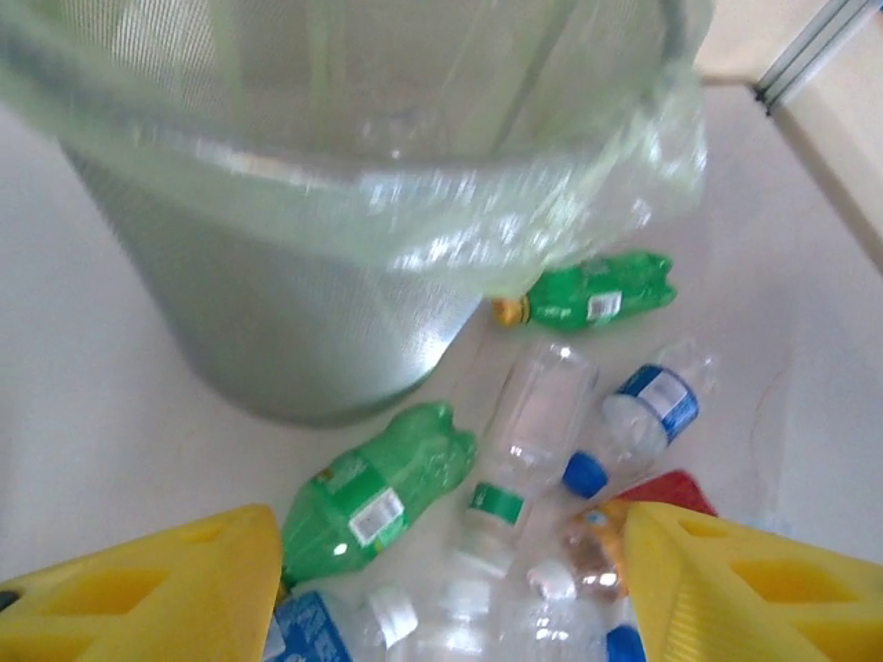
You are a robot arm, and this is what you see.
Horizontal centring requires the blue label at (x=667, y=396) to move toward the left.
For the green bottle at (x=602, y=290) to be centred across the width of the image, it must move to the left.
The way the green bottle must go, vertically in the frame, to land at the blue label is down.
